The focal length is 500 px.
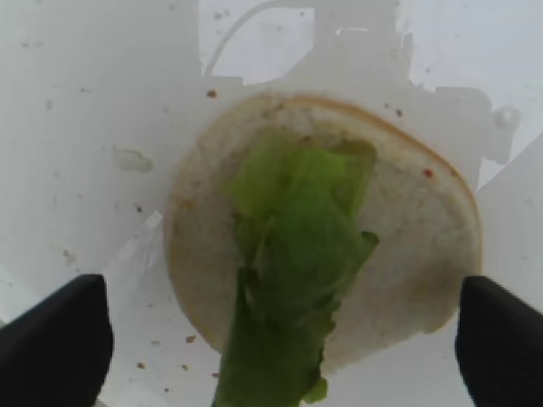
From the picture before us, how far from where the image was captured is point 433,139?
0.134m

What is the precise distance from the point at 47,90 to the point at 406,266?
0.112 meters

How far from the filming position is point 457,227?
0.131 metres

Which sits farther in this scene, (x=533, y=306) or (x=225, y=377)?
(x=533, y=306)

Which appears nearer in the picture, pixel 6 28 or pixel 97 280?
pixel 97 280

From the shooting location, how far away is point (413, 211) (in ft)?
0.427

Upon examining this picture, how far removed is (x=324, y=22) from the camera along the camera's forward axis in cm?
12.5

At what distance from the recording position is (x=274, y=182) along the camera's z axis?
0.116 metres

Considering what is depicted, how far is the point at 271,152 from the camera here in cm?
12.5

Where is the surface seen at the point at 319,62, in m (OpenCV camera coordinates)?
(0.013, -0.037, 0.129)

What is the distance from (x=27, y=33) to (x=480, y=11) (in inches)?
4.68

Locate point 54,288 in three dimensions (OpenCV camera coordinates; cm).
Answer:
(-7.3, 2.9, 17.5)

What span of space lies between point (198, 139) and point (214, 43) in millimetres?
27

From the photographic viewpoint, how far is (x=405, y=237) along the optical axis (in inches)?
5.27

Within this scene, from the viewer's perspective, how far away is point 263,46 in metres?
0.130

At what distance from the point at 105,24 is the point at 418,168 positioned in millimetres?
91

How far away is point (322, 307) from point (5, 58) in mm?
110

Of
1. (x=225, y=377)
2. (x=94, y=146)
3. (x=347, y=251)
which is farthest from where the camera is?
(x=94, y=146)

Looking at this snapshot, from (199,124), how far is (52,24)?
0.154 ft

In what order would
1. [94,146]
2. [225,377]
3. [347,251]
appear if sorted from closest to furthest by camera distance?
[347,251] < [225,377] < [94,146]

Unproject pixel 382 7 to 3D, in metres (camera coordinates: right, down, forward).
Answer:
(0.028, -0.049, 0.122)

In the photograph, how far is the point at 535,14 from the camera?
11.8cm

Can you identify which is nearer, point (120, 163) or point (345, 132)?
point (345, 132)
